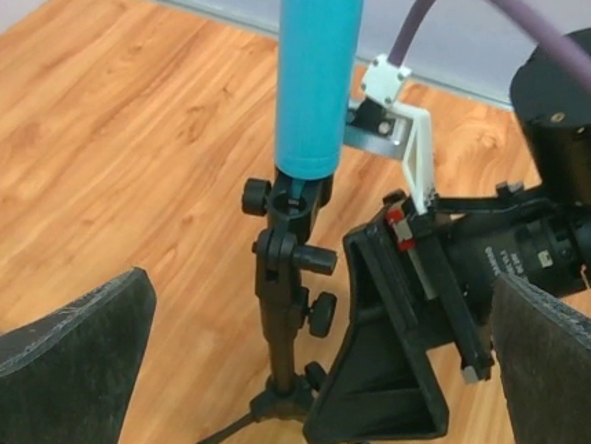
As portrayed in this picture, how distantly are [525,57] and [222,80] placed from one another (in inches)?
13.01

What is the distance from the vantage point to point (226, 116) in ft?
1.938

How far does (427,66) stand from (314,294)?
0.370 metres

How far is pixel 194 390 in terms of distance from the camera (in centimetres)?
41.6

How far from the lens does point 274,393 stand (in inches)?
14.44

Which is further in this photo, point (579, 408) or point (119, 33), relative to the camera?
point (119, 33)

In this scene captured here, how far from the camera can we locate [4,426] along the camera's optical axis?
83mm

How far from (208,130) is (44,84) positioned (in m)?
0.186

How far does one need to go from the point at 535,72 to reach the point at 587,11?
1.384 feet

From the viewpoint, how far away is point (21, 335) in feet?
0.339

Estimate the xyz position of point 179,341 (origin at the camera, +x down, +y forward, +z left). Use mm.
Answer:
(87, 439, 84)

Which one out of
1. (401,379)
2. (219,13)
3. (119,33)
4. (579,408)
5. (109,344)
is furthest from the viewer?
(219,13)

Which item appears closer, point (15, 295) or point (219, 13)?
point (15, 295)

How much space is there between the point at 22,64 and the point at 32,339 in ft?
2.051

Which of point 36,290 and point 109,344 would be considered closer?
point 109,344

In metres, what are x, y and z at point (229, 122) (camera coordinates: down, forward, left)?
(-0.098, 0.585, 0.064)

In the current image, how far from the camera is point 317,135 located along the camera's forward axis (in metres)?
0.261

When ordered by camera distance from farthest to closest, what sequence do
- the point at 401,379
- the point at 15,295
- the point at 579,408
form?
1. the point at 15,295
2. the point at 401,379
3. the point at 579,408

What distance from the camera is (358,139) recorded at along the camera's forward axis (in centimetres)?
29.5

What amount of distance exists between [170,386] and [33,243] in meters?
0.177

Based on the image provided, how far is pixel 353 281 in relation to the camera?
0.262 metres

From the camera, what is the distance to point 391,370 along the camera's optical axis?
0.275 meters

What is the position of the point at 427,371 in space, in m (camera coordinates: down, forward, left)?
(0.065, 0.258, -0.058)
